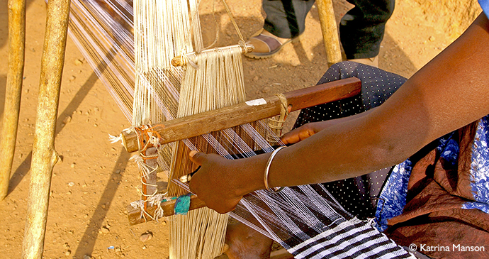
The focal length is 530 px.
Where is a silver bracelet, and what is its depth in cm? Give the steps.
Position in the image: (268, 169)
Edges: (269, 191), (273, 150)
Size in the image = √((273 − 269)² + (191 − 150)²) = 41 px
True size ≈ 5.9 cm
Depth = focal length × true size / size in the image = 530 × 5.9 / 41 = 76.3 cm
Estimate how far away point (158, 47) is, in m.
0.897
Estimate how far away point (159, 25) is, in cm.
90.8
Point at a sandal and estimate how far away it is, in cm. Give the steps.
Position in the image: (266, 45)
Edges: (244, 54), (298, 38)
Size in the image = √((298 − 244)² + (54 − 38)²) = 56 px
True size ≈ 19.1 cm
Depth = focal length × true size / size in the image = 530 × 19.1 / 56 = 180.8 cm
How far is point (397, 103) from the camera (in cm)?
67.3
